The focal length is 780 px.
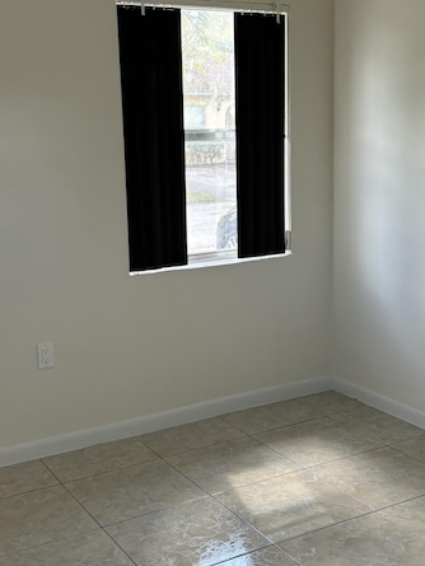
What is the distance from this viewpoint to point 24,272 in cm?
346

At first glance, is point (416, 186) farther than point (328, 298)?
No

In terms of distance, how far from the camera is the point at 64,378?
364cm

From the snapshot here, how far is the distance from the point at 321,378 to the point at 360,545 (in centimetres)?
163

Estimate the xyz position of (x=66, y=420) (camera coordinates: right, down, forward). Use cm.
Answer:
(-67, 63, 368)

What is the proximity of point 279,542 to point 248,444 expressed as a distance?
0.88 m

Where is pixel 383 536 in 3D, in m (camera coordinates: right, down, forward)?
(0.62, 0.91, 2.84)

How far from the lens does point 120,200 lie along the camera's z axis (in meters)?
3.63

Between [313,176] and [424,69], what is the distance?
34.0 inches

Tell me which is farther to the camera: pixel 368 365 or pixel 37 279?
pixel 368 365

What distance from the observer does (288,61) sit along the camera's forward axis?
3961 mm

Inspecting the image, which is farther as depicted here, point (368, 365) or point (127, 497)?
point (368, 365)

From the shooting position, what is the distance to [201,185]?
3.89 m

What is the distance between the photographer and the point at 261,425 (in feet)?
12.8

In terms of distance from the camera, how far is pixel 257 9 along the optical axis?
3825mm

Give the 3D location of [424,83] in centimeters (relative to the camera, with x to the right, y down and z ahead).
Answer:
(98, -92, 355)

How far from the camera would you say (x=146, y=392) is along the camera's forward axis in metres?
3.86

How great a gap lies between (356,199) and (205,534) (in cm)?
196

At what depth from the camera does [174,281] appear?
384 centimetres

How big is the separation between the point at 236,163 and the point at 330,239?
0.73 m

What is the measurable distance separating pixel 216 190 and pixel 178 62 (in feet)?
2.15
